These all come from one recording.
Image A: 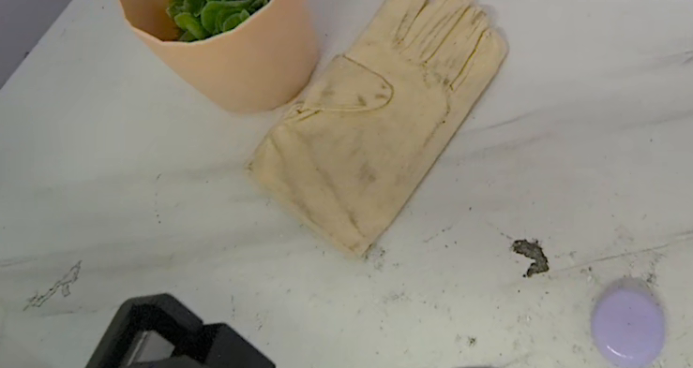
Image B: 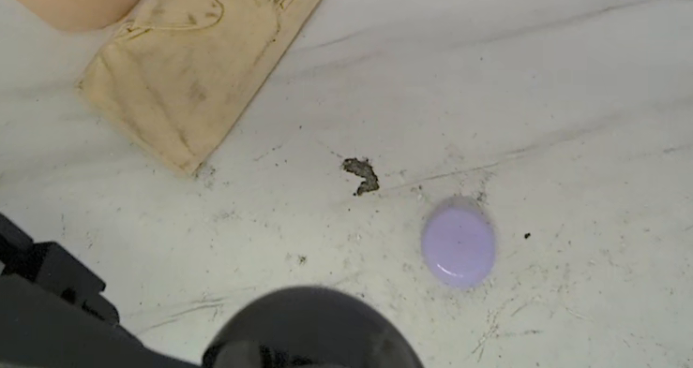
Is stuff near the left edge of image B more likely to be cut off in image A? No.
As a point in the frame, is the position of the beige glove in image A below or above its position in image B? Below.
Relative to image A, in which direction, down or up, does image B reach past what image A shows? Down.
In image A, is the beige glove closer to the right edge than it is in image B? Yes.
